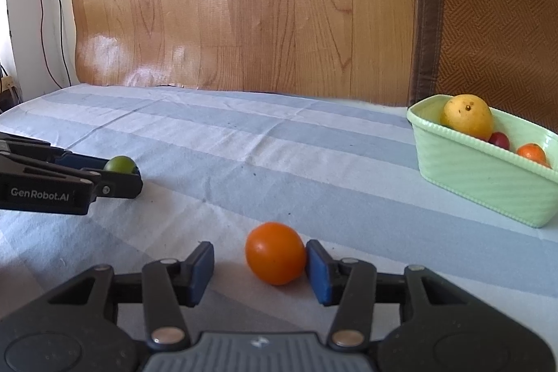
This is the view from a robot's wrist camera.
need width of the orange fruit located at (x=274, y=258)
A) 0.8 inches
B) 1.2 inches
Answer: B) 1.2 inches
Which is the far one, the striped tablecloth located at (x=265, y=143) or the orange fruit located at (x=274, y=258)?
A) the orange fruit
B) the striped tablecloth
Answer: B) the striped tablecloth
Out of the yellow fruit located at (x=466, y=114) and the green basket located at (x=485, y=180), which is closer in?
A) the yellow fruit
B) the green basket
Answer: B) the green basket
